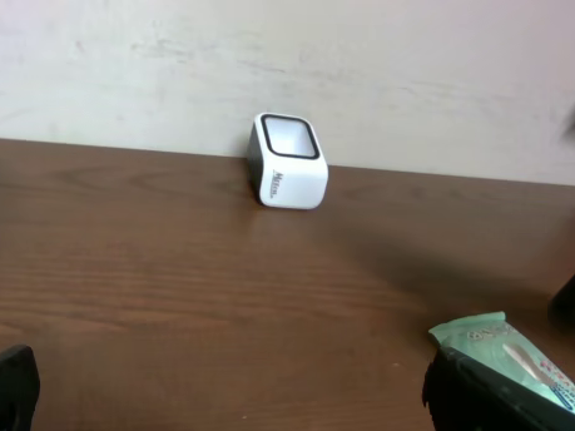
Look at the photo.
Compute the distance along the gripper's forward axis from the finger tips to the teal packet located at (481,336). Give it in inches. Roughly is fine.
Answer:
8
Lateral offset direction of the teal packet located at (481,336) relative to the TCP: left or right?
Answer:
right
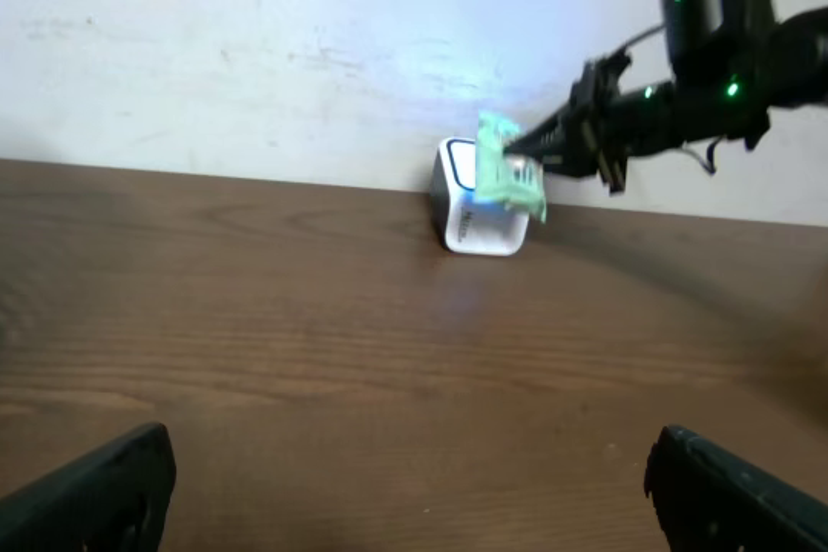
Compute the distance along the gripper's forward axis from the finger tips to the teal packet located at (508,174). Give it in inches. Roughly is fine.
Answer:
15
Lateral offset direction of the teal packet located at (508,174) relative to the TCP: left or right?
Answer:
right
